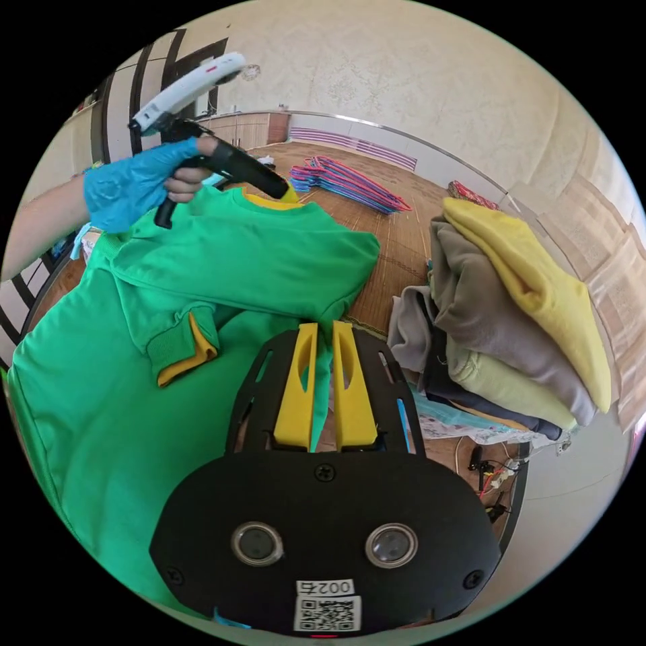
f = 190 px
### What's the camera depth reading for the point at (x=321, y=496) (millimetres)?
Roughly 38 mm

### What is the depth value of the point at (x=428, y=245) (millimetres)?
Roughly 467 mm

### From the camera's viewpoint, is the point at (x=430, y=183) closer in than the point at (x=373, y=402)? (yes/no)
No

### What's the depth of the point at (x=416, y=324) in this frame (millimetres)?
Roughly 241 mm

### Depth comparison between the point at (x=346, y=425) and the point at (x=465, y=282): which is farther?
The point at (x=465, y=282)

